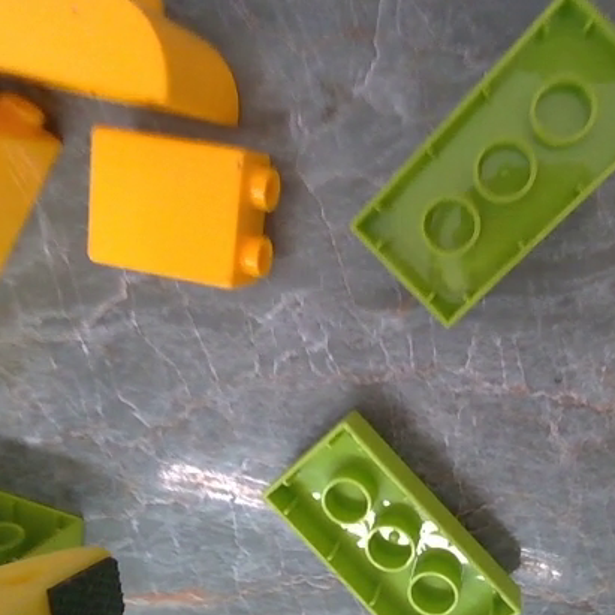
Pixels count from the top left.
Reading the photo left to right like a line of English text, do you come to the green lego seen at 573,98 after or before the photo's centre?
after
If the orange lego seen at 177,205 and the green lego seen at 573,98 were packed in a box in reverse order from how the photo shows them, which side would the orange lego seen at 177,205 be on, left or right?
right
